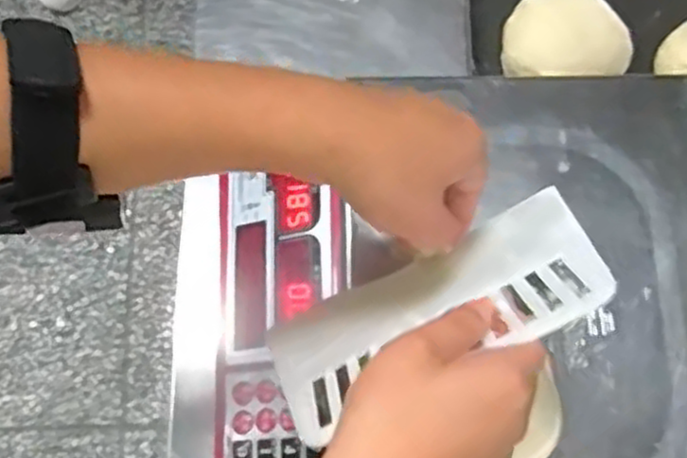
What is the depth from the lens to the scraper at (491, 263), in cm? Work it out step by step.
Opposite edges: (282, 395), (591, 240)
Actual size parallel to the image plane ≈ 16.5 cm
Apparent size = √((591 − 282)² + (395 − 240)²) = 346 px
Focal length ≈ 750 px
Distance = focal length × actual size ÷ apparent size = 750 × 16.5 ÷ 346 = 35.8 cm
